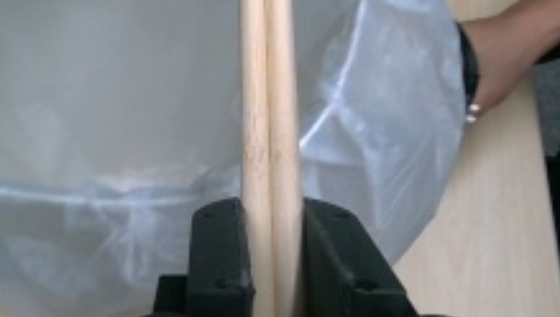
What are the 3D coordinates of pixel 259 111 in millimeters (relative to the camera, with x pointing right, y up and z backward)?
(-5, 10, -118)

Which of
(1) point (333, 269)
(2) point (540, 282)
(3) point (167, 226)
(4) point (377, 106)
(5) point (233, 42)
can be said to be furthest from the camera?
(2) point (540, 282)

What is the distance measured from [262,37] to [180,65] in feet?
0.812

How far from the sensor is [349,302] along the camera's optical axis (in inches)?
2.93

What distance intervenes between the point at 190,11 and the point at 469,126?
0.253m

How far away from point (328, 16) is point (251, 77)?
0.118 metres

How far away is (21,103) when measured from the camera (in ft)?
1.020

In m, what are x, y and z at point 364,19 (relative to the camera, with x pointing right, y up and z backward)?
(0.029, 0.049, -0.208)

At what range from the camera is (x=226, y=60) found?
358 millimetres

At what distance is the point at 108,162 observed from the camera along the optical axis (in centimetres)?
39.6

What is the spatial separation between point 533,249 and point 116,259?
1.119ft

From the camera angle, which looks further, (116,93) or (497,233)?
(497,233)

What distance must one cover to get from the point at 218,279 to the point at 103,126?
32.5cm

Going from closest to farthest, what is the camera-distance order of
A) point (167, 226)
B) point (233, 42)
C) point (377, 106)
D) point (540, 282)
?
point (167, 226) → point (377, 106) → point (233, 42) → point (540, 282)

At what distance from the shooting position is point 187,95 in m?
0.378

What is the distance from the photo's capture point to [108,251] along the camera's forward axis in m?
0.171

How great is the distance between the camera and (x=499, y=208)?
1.421ft

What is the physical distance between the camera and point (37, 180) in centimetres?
32.4

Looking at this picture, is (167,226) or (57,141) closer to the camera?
(167,226)

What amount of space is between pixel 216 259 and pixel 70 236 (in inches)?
4.43

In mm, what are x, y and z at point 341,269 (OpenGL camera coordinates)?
(9, -16, -80)

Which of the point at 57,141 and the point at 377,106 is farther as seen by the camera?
the point at 57,141

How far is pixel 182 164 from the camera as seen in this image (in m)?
0.408
